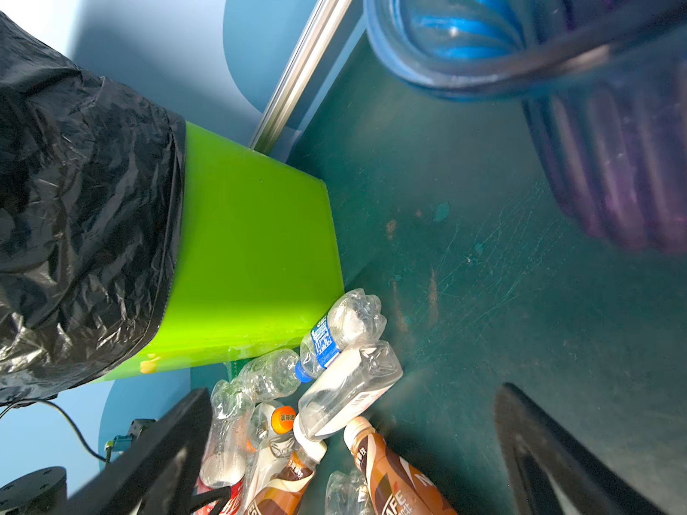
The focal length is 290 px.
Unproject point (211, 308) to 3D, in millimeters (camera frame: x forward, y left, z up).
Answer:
(278, 126, -44)

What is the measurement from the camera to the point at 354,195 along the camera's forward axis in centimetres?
41.2

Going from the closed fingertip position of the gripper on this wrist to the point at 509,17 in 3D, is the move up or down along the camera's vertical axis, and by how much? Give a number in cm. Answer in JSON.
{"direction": "up", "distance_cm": 11.7}

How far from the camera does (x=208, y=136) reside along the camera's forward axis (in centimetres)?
34.0

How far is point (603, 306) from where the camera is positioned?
0.661 feet

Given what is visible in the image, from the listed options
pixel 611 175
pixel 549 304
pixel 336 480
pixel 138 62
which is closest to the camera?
pixel 611 175

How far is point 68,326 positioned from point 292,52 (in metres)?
0.431

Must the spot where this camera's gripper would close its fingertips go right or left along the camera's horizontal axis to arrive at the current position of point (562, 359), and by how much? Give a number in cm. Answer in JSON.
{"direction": "right", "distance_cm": 16.1}

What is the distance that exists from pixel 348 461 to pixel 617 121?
0.396m

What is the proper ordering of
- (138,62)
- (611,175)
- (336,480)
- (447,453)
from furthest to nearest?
(138,62) → (336,480) → (447,453) → (611,175)

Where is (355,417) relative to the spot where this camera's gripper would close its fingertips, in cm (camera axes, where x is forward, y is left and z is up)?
(24.1, -1.5, -12.4)

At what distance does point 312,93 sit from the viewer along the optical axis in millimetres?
495

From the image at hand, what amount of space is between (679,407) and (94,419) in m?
1.046

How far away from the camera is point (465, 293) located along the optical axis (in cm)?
27.6

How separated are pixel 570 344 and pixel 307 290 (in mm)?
257

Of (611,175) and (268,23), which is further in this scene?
(268,23)

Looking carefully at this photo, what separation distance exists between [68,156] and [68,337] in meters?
0.131

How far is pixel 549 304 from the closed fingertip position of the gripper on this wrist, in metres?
0.204

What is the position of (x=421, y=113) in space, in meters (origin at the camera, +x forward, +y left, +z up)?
(0.336, -0.094, 0.163)

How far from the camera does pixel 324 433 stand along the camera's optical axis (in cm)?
33.6

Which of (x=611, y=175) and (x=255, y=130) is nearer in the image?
(x=611, y=175)

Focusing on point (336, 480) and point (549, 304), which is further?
point (336, 480)

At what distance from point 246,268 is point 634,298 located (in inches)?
12.56

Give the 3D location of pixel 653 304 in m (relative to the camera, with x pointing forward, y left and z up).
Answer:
(0.184, -0.194, -0.027)

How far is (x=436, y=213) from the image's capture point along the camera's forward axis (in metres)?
0.307

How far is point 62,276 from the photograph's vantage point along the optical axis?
208 millimetres

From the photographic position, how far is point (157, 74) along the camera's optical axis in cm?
40.1
